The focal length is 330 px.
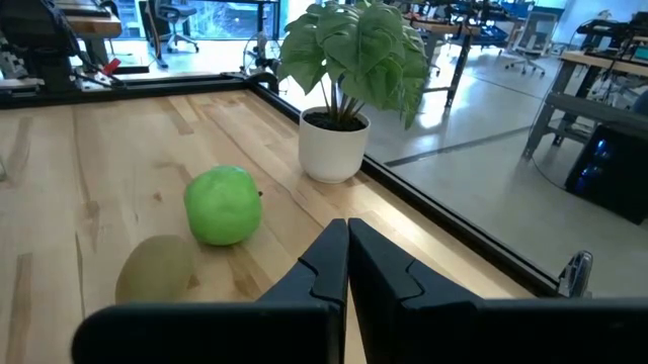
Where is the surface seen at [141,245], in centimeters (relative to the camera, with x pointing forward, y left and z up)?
(26.7, 14.7, -5.3)

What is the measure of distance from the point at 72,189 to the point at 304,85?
0.995 ft

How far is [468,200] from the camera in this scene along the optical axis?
2070 mm

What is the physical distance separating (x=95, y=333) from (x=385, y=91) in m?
0.322

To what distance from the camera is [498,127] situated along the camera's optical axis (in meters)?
3.283

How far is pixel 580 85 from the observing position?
8.722 feet

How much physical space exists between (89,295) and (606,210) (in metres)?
2.790

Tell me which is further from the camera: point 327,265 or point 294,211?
point 294,211

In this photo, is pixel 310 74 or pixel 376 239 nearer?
pixel 376 239

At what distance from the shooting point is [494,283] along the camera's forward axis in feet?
1.079

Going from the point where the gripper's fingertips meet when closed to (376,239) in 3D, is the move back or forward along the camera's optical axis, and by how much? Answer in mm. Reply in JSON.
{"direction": "back", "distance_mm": 21}

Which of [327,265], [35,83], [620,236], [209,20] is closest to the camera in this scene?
[327,265]

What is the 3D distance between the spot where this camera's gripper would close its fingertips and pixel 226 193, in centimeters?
21.5

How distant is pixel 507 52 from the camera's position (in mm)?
5029

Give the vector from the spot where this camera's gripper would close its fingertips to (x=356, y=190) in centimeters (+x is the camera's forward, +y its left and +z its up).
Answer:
(34.0, -3.8, 0.4)

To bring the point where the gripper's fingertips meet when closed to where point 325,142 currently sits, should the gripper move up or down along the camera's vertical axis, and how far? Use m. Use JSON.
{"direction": "up", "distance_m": 0.066}

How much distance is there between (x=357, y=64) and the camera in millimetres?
318

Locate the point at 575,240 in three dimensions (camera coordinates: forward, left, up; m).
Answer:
(1.824, -1.425, -0.338)

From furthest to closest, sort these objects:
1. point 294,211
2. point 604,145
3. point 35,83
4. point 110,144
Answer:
1. point 604,145
2. point 35,83
3. point 110,144
4. point 294,211

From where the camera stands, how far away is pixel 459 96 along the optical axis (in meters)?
4.113

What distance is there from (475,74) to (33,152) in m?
5.290

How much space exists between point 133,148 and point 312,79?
31.7cm

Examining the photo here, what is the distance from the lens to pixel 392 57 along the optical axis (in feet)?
1.062

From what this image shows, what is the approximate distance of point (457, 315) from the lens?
43mm

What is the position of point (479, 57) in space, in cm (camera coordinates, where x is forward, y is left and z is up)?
(531.1, -256.8, 199.9)

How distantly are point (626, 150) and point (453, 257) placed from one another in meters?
2.438

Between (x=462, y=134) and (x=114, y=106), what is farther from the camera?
(x=462, y=134)
